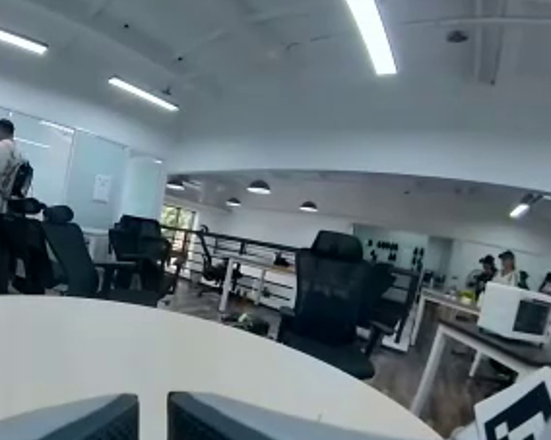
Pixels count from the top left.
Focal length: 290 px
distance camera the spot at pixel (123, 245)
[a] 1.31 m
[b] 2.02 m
[b] 2.02 m
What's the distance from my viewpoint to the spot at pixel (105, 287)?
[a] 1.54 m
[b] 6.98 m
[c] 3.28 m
[a] 1.54 m
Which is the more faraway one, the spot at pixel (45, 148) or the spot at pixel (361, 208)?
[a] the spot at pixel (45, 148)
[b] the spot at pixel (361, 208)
[b] the spot at pixel (361, 208)
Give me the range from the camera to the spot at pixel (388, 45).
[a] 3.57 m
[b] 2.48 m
[b] 2.48 m
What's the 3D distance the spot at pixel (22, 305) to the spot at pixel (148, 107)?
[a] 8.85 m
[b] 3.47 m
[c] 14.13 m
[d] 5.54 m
[d] 5.54 m
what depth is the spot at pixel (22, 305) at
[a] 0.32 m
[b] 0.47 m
[b] 0.47 m
